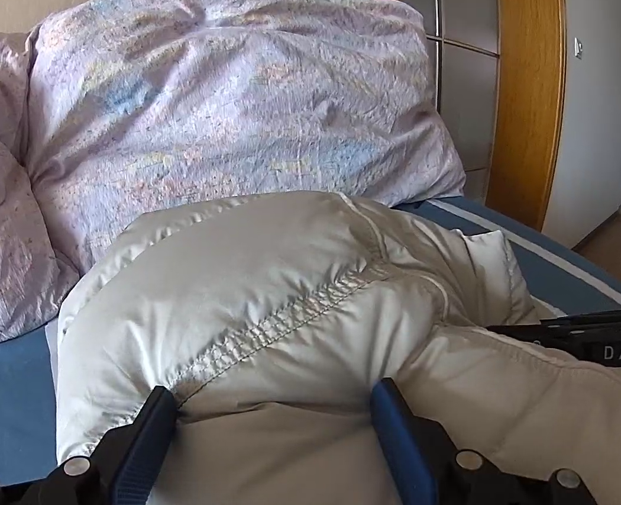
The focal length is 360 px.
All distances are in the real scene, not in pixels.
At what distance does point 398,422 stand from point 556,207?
5.472 ft

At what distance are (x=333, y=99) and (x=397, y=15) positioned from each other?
0.28 m

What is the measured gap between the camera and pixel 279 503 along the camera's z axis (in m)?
0.08

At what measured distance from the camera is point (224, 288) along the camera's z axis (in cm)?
12.1

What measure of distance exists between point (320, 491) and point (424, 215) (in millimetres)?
446

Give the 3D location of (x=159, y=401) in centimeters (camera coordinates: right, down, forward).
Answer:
(-4.5, 4.4, 9.5)

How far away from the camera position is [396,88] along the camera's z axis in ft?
1.47

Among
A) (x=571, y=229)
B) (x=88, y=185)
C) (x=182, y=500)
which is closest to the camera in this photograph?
(x=182, y=500)

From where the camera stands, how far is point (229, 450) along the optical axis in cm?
9.4

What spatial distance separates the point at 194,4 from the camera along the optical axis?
0.32 meters

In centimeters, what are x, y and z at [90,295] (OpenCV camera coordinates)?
(-9.7, 1.7, 13.9)

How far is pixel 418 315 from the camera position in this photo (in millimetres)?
126

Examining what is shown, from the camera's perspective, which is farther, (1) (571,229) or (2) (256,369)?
(1) (571,229)

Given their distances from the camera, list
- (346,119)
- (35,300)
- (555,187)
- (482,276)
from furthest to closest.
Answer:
(555,187) > (346,119) > (35,300) > (482,276)

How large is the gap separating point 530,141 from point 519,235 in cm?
106.7

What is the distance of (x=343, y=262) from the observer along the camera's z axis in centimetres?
13.1

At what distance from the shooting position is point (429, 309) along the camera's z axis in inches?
5.08

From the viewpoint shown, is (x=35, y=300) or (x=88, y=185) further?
(x=88, y=185)

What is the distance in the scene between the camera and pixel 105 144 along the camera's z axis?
0.33m

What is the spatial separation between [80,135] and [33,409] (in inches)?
10.55

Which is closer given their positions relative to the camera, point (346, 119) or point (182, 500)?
point (182, 500)

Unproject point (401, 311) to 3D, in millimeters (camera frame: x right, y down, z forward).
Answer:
(32, 20, 124)
